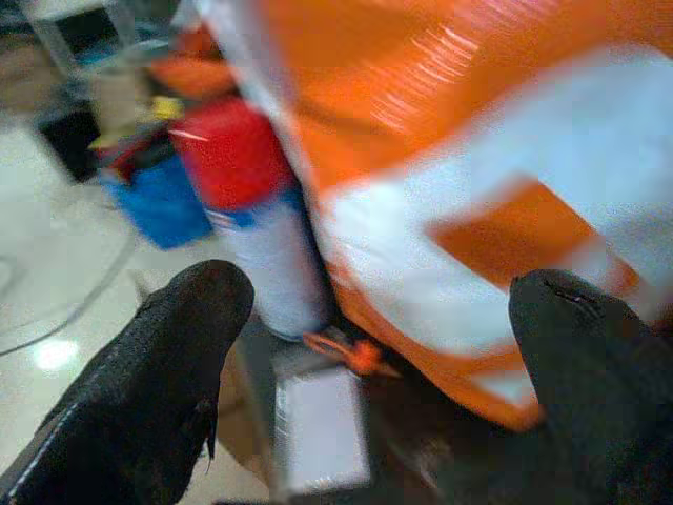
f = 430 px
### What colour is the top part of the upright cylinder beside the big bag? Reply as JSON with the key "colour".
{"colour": "red"}

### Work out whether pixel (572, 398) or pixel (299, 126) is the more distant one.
Pixel (299, 126)

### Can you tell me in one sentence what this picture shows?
A blurry, tilted close-up shows two dark gripper fingers in front of a large printed bag and a spray-can-like cylinder, with a cluttered pale shiny floor behind.

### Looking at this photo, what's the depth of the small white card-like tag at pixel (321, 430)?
308 millimetres

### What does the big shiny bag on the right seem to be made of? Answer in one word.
Plastic

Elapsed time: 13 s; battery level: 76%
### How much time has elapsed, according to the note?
13 seconds

